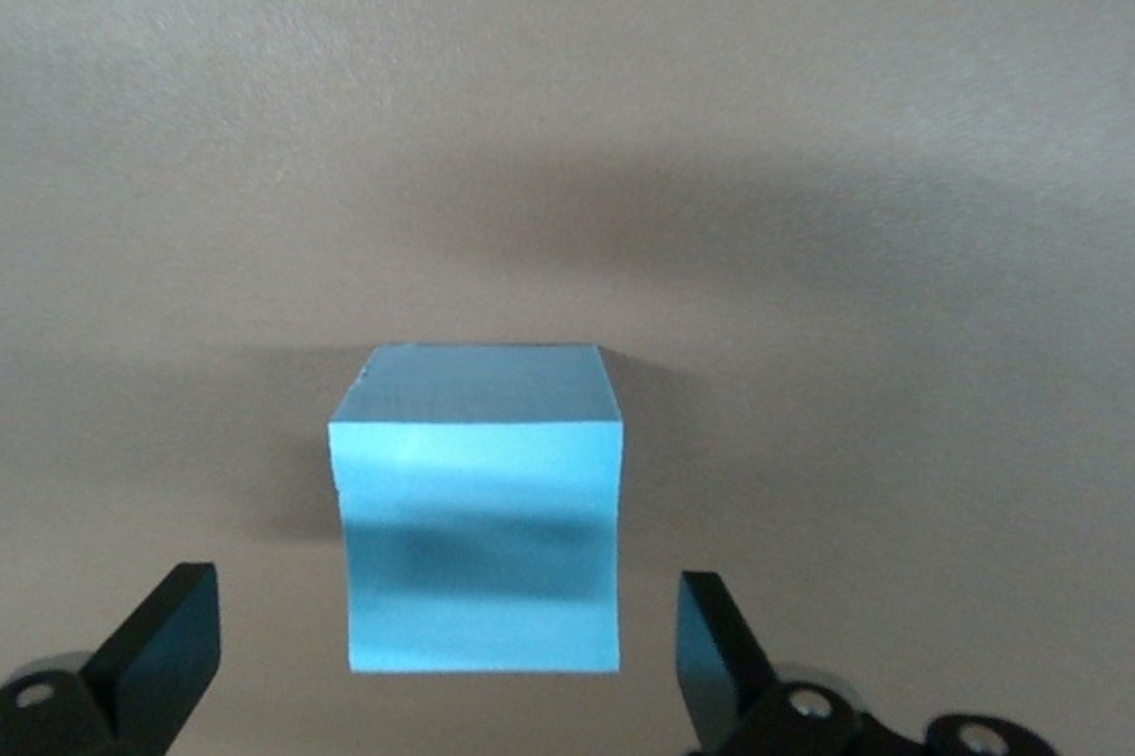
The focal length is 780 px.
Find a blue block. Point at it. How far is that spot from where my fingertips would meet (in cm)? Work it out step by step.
Where the fingertips would meet: pixel (449, 616), depth ≈ 16.4 cm
Blue block: pixel (476, 454), depth ≈ 14.8 cm
Ahead = object depth - fingertip depth = 14.8 - 16.4 = -1.6 cm
Right of the fingertips ≈ 0.6 cm
Down from the fingertips ≈ -3.7 cm
Distance = √(ahead² + right² + down²) = √((-1.6)² + 0.6² + (-3.7)²) = 4.1 cm
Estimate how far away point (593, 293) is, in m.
0.201
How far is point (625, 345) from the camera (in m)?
0.204
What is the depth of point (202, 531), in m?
0.219
